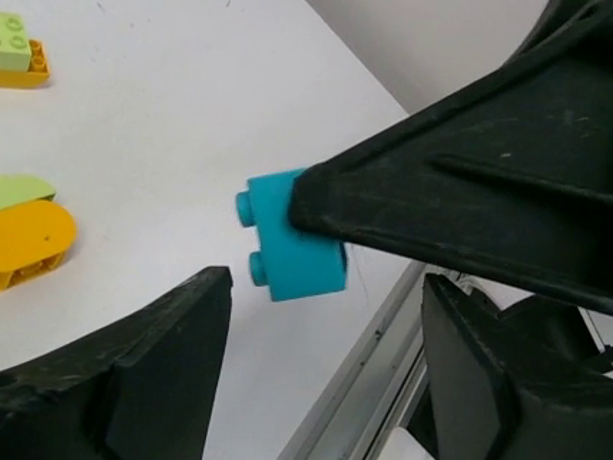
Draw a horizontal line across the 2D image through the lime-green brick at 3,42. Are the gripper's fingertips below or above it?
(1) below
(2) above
1

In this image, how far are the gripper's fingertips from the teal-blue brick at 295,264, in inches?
0.5 inches

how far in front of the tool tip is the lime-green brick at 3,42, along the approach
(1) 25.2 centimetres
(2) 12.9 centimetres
1

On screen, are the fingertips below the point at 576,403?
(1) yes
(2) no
2

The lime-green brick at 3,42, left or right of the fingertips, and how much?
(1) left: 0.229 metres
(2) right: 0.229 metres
1

